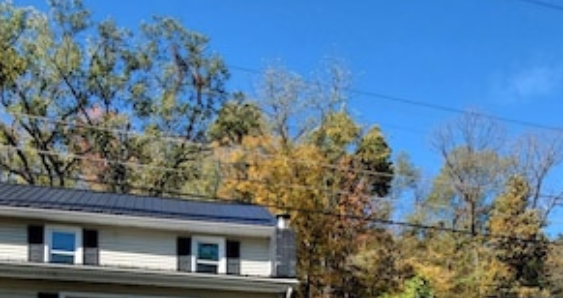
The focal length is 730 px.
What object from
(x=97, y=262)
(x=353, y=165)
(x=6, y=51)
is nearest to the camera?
(x=97, y=262)

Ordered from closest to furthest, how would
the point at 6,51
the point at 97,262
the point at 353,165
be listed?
1. the point at 97,262
2. the point at 6,51
3. the point at 353,165

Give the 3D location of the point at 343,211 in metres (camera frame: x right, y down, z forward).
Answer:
(3.22, 3.35, 38.71)

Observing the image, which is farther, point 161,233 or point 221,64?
point 221,64

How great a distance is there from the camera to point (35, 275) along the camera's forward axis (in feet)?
45.2

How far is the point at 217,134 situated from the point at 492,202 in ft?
55.8

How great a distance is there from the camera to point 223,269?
59.5ft

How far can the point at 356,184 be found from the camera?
1572 inches

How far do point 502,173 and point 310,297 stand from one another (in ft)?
46.4

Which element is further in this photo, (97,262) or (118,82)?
(118,82)

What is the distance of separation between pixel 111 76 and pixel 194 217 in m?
19.8

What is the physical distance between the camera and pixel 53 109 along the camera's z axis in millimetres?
34800

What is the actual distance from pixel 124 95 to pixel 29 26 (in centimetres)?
586

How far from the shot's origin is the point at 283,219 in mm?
18906

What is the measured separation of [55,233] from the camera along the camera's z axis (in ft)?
57.4

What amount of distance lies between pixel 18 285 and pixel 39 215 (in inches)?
141

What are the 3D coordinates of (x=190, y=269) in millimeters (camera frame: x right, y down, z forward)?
(-2312, 3063, 18095)

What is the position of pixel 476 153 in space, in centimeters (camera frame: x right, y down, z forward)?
(1155, 37, 4474)

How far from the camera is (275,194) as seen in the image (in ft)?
114

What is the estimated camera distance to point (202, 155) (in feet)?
123

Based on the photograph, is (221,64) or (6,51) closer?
(6,51)

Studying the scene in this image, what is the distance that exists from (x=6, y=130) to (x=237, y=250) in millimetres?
19400

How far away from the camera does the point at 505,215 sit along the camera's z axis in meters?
41.2
